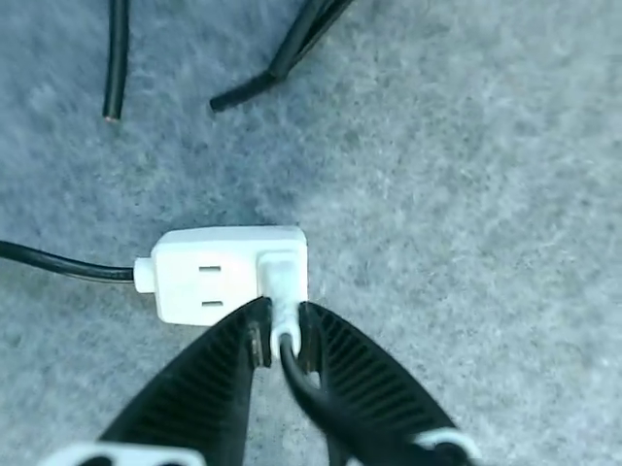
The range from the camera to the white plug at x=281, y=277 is 132 millimetres.
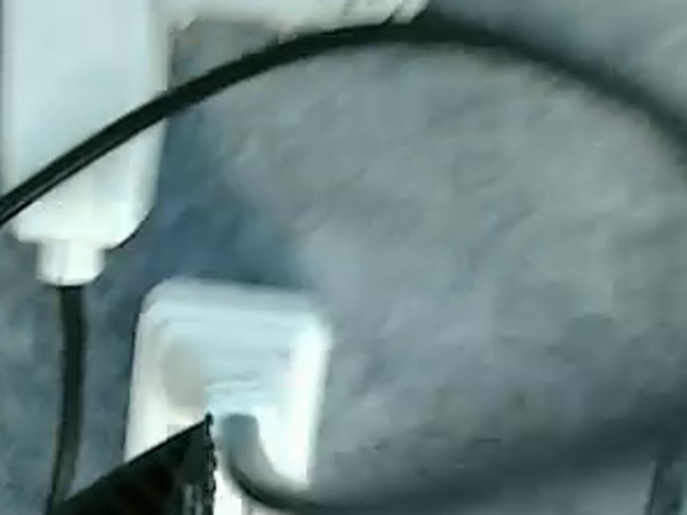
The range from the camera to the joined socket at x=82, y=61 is 164 millimetres.
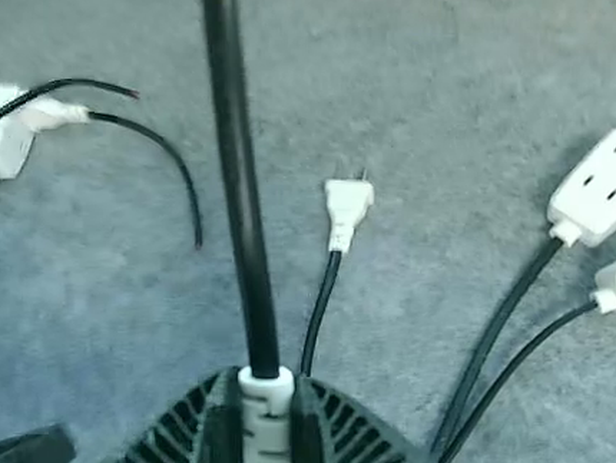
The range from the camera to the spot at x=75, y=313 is 366 millimetres.
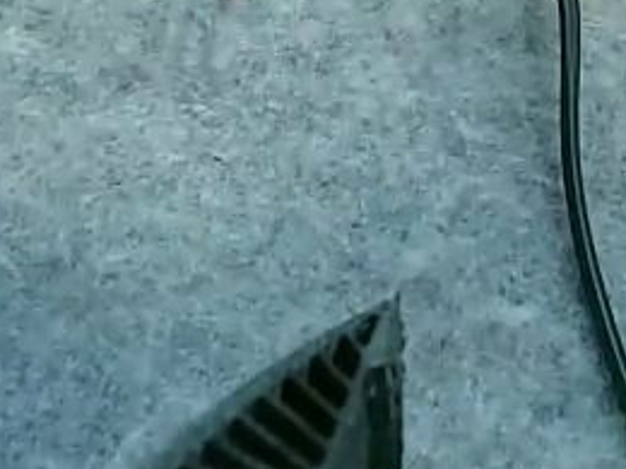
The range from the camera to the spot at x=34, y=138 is 229 millimetres.
